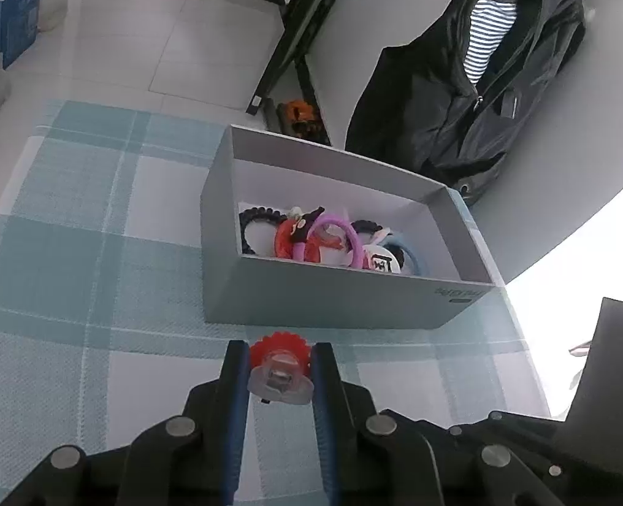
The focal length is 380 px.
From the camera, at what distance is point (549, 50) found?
0.365 metres

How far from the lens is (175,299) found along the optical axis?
19.8 centimetres

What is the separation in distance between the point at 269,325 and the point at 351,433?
14.1 centimetres

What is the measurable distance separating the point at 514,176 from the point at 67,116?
555 mm

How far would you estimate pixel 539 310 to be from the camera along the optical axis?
19.14 inches

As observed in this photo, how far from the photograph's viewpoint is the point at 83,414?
138mm

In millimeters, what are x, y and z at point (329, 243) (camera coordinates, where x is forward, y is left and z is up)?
(276, -13, 7)

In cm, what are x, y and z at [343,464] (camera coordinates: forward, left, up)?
(7.0, -0.8, -4.4)

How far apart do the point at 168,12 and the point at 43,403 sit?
1755mm

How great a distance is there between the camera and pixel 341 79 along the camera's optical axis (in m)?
1.139

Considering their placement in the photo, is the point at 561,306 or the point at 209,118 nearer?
the point at 561,306

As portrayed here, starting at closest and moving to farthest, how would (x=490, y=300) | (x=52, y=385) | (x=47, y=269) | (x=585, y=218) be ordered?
(x=52, y=385)
(x=47, y=269)
(x=490, y=300)
(x=585, y=218)

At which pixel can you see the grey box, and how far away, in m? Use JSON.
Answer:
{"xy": [340, 302], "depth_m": 0.206}

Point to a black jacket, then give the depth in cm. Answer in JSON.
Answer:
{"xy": [474, 90], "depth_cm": 41.9}

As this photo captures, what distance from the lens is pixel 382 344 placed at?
0.247 m

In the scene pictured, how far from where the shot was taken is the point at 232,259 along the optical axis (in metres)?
0.165

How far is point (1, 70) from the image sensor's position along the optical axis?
26.17 inches

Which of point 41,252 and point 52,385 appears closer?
point 52,385

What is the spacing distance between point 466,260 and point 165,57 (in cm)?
124.6
